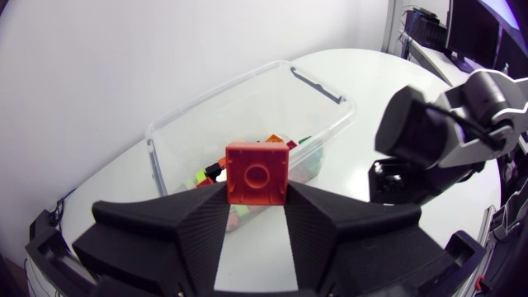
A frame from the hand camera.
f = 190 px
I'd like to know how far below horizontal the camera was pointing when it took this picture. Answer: 53 deg
